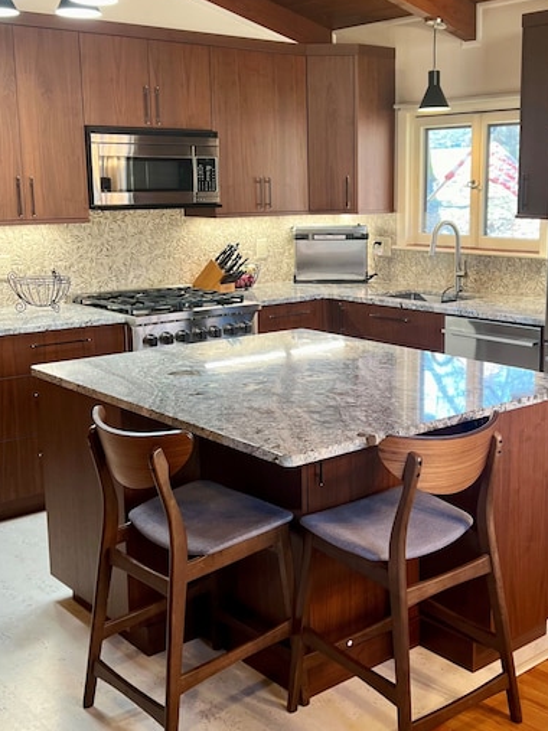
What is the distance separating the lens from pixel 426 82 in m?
5.55

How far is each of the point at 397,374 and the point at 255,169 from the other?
8.99ft

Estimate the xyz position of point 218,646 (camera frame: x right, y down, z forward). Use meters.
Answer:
(-0.18, 0.94, 3.08)

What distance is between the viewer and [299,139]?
5.62 meters

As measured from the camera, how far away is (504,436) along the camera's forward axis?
9.11 ft

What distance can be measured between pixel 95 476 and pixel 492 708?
1466mm

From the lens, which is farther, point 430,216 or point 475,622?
point 430,216

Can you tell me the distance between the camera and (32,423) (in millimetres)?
4429

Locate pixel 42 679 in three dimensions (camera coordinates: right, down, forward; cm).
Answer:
(-74, 101, 299)

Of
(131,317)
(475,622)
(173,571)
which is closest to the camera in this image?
(173,571)

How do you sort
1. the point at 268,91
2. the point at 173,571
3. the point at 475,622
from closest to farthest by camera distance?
the point at 173,571 → the point at 475,622 → the point at 268,91

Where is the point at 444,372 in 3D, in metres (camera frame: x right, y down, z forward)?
(0.59, 0.02, 3.09)

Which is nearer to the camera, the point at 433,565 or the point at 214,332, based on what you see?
the point at 433,565

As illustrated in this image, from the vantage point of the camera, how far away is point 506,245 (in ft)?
17.2

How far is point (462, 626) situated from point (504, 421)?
0.64m

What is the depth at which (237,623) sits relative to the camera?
9.39 feet

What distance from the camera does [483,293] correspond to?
534 centimetres

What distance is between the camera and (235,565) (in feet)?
9.73

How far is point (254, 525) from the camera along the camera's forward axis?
253 centimetres

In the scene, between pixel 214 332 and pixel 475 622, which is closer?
pixel 475 622

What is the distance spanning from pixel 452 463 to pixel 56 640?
1675 mm

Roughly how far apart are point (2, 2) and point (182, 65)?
6.39 feet

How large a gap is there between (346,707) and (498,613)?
22.0 inches
